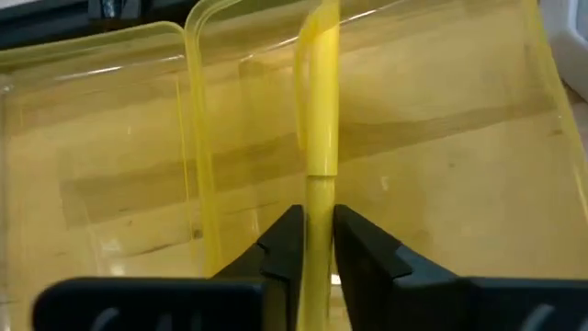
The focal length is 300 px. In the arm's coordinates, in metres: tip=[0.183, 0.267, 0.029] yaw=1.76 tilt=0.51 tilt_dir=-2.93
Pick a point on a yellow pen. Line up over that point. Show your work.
Yellow pen: pixel (320, 138)
Where the gripper would land: (323, 219)
Error right in the picture ≈ -0.001 m
Error up in the picture ≈ 0.028 m
Picture right, in the arm's axes = (cos(yaw), sin(yaw)) = (cos(1.76), sin(1.76)) = (-0.188, 0.982)
Picture up, in the arm's axes = (-sin(yaw), cos(yaw)) = (-0.982, -0.188)
Move = error right * picture right + error up * picture up = -0.001 * (-0.188, 0.982) + 0.028 * (-0.982, -0.188) = (-0.027, -0.006) m
Target = tip + move = (0.183, 0.267) + (-0.027, -0.006) = (0.156, 0.261) m
Distance to move = sqrt((-0.027)^2 + (-0.006)^2) = 0.028 m
Lined up to begin with (within 0.02 m)? 0.028 >= 0.02, so no
